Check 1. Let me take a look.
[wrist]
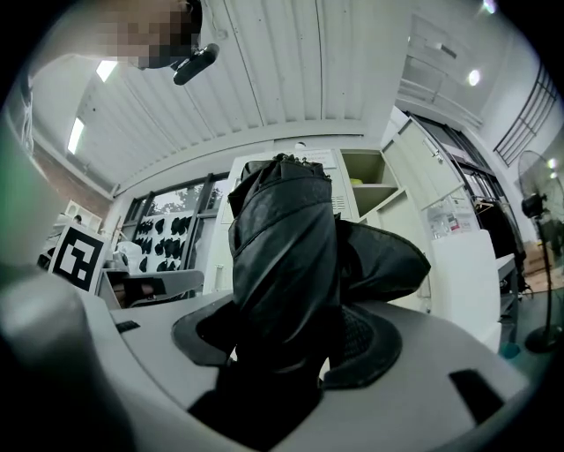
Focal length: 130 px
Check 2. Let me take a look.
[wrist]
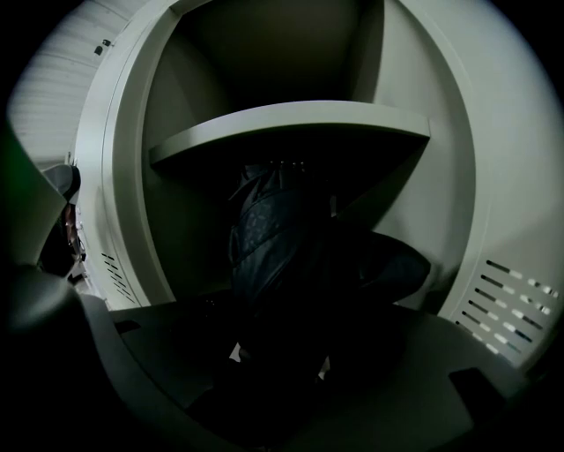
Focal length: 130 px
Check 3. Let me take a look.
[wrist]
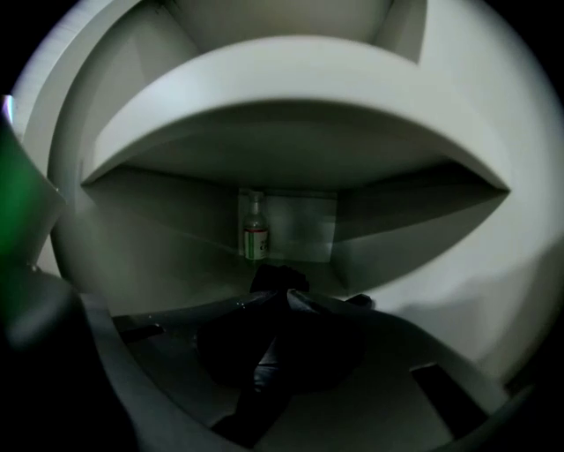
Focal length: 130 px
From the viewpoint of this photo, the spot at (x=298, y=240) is 0.4 m away.
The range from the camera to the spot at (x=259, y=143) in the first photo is 1.5 m.
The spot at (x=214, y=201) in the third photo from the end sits 1.7 m from the camera.
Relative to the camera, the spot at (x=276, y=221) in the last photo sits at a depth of 0.4 m.
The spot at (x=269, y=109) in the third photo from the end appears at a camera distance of 1.3 m.
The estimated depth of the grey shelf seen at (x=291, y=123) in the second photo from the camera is 0.1 m.
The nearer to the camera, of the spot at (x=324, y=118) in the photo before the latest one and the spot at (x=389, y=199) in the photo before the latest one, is the spot at (x=324, y=118) in the photo before the latest one.
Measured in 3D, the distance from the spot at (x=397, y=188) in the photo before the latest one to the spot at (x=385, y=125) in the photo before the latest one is 0.1 m.
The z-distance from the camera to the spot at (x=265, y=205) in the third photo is 0.4 m.
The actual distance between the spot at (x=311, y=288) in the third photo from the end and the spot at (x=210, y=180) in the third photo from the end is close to 2.2 m.
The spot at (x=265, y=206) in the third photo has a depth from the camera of 0.4 m.
